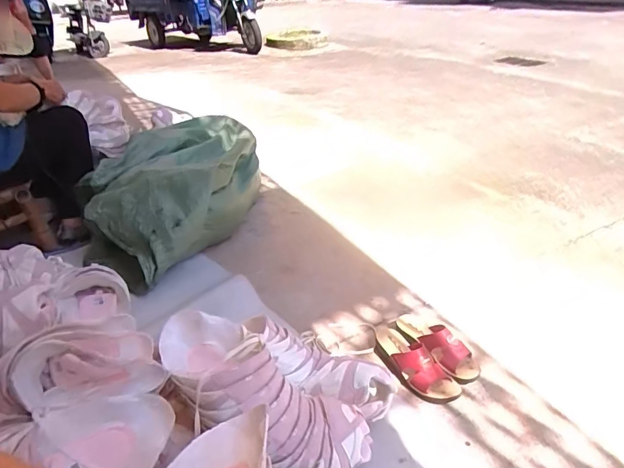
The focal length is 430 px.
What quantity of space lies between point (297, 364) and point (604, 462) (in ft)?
1.982

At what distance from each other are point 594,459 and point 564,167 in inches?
64.29

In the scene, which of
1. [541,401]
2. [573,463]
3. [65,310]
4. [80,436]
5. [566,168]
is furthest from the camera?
[566,168]

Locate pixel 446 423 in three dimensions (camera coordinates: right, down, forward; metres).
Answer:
(0.275, 0.386, 0.873)

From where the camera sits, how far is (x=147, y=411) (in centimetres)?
68.4

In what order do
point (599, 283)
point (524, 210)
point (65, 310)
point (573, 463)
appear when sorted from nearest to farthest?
point (573, 463) → point (65, 310) → point (599, 283) → point (524, 210)

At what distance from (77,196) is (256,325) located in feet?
3.041

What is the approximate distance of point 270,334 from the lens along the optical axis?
82.6 centimetres

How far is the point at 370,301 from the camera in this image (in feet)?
3.917

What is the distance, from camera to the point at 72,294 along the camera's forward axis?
3.487 feet

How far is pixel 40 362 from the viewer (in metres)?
0.696

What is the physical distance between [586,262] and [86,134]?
1733 mm

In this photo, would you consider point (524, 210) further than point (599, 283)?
Yes

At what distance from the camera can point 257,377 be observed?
699mm

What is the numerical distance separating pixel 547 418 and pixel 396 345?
1.098 ft

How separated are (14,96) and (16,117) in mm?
58

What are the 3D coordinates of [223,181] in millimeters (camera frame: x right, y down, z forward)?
(-267, -157, 1286)

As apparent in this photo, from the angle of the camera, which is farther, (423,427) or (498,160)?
(498,160)

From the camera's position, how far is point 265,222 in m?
1.538

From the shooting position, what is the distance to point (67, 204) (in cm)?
147.8

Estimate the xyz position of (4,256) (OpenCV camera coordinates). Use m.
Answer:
(-0.817, 0.060, 1.137)

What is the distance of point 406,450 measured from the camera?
2.691ft

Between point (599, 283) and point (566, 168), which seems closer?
point (599, 283)
